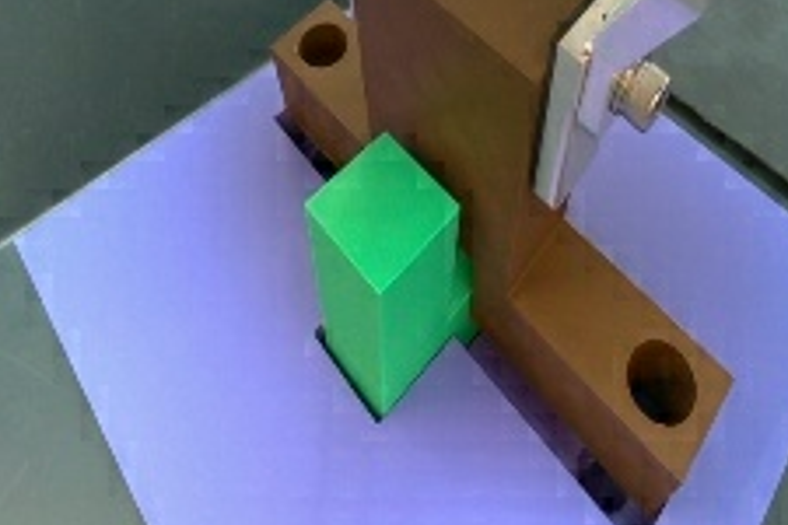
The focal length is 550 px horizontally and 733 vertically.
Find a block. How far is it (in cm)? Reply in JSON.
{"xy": [383, 232], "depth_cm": 14.1}
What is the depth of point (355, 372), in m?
0.175
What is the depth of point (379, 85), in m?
0.160
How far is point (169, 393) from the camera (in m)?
0.172
